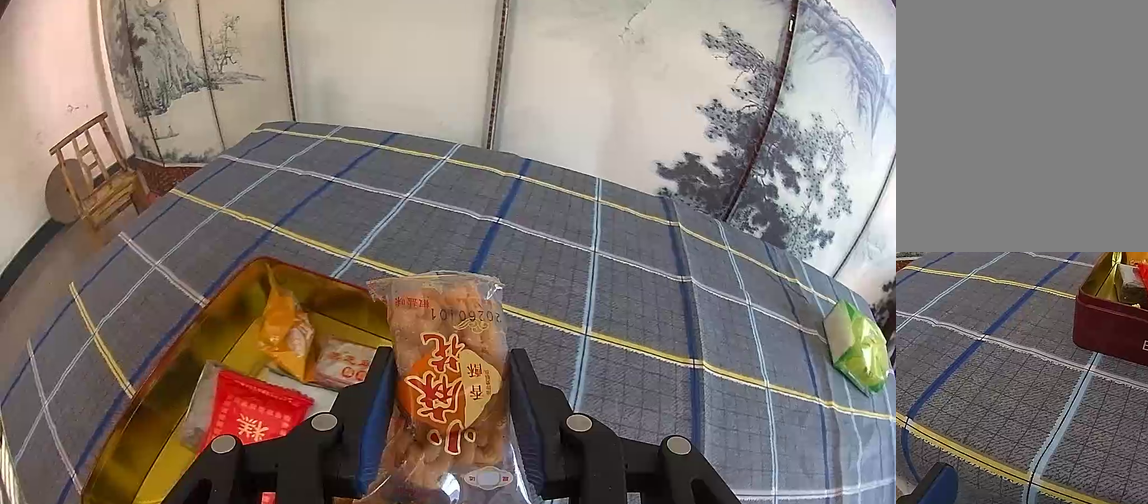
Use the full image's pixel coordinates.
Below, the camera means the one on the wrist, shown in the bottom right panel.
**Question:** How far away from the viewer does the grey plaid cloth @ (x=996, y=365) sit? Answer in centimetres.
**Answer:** 23.8

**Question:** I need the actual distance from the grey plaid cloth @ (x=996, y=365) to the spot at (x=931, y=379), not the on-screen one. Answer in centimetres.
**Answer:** 5.6

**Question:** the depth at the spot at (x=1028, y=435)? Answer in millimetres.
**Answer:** 185

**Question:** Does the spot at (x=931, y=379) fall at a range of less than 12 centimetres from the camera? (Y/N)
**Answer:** N.

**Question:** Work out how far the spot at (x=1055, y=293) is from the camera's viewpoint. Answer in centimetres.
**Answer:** 32.6

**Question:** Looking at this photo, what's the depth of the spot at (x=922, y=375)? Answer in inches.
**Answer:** 9.2

